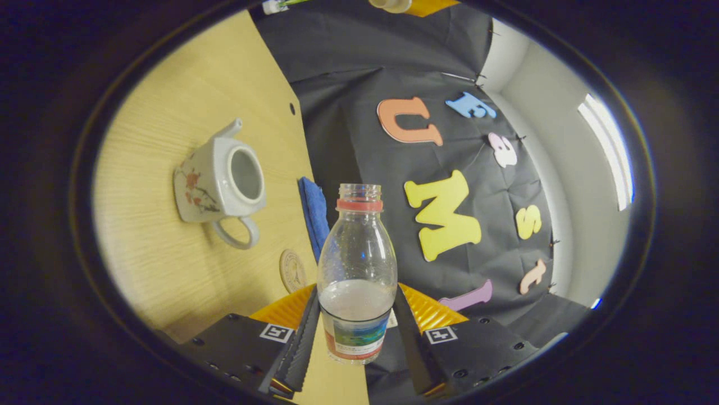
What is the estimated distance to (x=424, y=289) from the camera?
2.117 feet

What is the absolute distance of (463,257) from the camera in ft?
2.232

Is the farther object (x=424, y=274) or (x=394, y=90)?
(x=394, y=90)

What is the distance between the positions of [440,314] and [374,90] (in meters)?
1.111

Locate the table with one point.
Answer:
[151, 270]

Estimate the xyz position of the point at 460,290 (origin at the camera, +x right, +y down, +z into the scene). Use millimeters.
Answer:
(447, 425, 640)

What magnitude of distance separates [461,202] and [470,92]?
3.783 ft

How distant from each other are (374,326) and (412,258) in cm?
62.0

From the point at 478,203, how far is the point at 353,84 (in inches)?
39.77

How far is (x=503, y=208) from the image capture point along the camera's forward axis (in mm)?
760

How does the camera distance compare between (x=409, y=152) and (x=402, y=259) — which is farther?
(x=409, y=152)

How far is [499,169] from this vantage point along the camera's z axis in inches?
31.74

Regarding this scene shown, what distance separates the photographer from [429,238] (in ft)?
2.271

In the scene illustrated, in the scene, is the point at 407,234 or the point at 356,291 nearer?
the point at 356,291

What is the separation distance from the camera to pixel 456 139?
0.815 metres

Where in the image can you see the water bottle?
(357, 270)

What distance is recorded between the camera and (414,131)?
792 millimetres

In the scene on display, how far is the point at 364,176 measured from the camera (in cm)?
72.1

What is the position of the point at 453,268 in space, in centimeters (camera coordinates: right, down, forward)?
(40.1, 29.9, 66.7)
